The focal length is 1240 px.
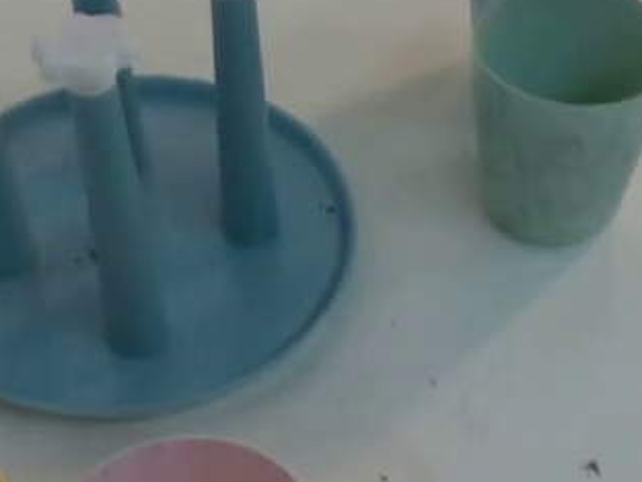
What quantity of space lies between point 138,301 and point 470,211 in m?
0.155

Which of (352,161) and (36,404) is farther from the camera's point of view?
(352,161)

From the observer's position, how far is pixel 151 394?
1.534 ft

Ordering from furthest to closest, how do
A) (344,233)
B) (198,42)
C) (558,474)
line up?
(198,42)
(344,233)
(558,474)

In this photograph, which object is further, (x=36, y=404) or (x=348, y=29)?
(x=348, y=29)

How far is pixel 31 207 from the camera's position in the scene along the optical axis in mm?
538

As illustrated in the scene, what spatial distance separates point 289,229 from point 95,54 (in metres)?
0.161

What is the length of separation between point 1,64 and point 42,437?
0.754 ft

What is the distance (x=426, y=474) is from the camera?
0.447 metres

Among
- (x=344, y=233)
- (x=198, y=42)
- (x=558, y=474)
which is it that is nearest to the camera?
(x=558, y=474)

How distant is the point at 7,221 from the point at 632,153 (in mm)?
250

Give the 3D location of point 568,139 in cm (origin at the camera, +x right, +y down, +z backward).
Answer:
(9.2, -3.8, -46.3)

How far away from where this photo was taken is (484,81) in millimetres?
467

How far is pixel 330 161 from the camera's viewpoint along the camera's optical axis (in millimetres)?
549

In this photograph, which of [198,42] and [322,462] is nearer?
[322,462]

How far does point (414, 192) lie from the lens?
1.793 ft

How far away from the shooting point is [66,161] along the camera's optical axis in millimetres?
557

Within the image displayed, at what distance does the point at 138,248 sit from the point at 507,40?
0.176 metres

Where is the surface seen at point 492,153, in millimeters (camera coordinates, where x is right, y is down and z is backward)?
(69, -35, -497)

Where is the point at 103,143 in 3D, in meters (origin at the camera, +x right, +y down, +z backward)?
(-0.074, -0.033, -0.420)

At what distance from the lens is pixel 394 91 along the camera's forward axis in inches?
23.38

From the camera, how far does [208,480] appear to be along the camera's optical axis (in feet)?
1.197

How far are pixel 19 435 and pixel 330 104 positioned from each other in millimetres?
219
